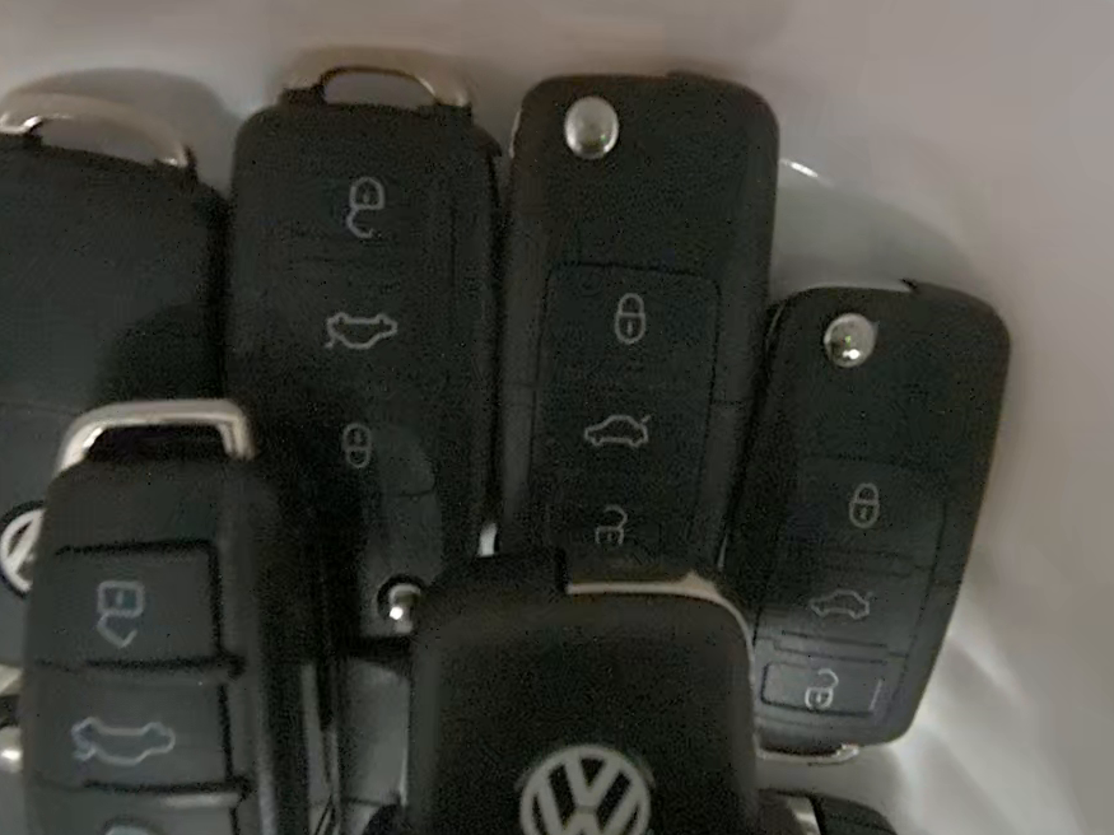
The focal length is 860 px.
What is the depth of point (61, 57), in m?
0.09
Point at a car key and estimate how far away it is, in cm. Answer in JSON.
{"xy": [180, 757], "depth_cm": 9.2}
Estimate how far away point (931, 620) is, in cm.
11.5
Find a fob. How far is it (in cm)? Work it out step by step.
Location: (646, 159)
Edge pixels: (506, 319), (760, 333)
Span in pixels = √((760 − 506)² + (333 − 319)²) = 254 px
Physical span ≈ 3.1 cm
Distance = focal length × physical span / span in pixels = 860 × 3.1 / 254 = 10.5 cm
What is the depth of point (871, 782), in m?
0.13
